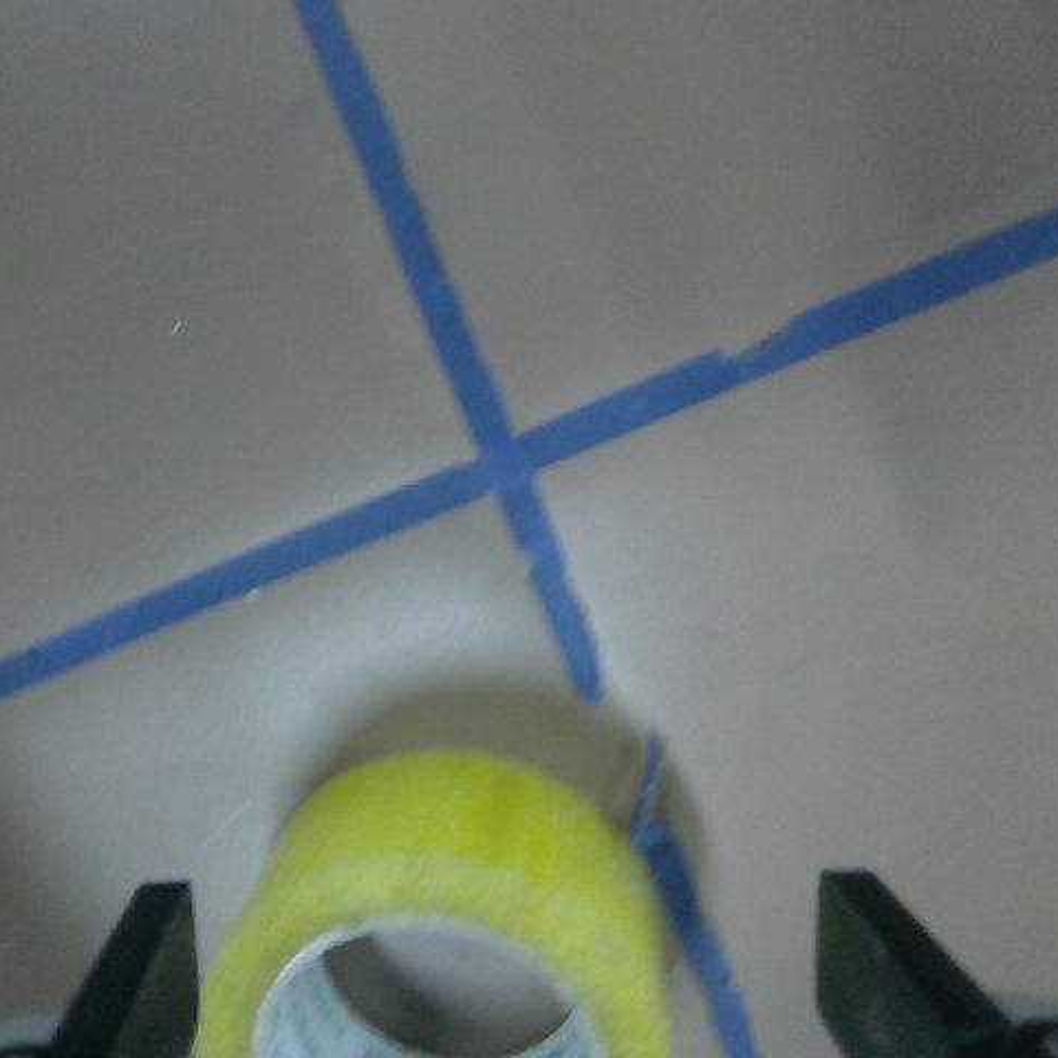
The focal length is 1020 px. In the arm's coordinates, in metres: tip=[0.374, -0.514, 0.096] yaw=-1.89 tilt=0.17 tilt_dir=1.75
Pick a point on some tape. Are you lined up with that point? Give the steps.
Tape: pixel (450, 904)
Where the gripper would land: (531, 695)
Error right in the image ~ -0.013 m
Error up in the image ~ -0.027 m
Image right, in the arm's axes = (cos(yaw), sin(yaw)) = (cos(-1.89), sin(-1.89)) = (-0.314, -0.949)
Image up, in the arm's axes = (-sin(yaw), cos(yaw)) = (0.949, -0.314)
Move = error right * image right + error up * image up = -0.013 * (-0.314, -0.949) + (-0.027) * (0.949, -0.314) = (-0.022, 0.021) m
Target = tip + move = (0.374, -0.514) + (-0.022, 0.021) = (0.352, -0.493) m
Length of the move = sqrt((-0.022)**2 + 0.021**2) = 0.030 m
Lined up (within 0.02 m)? 0.030 >= 0.02, so no
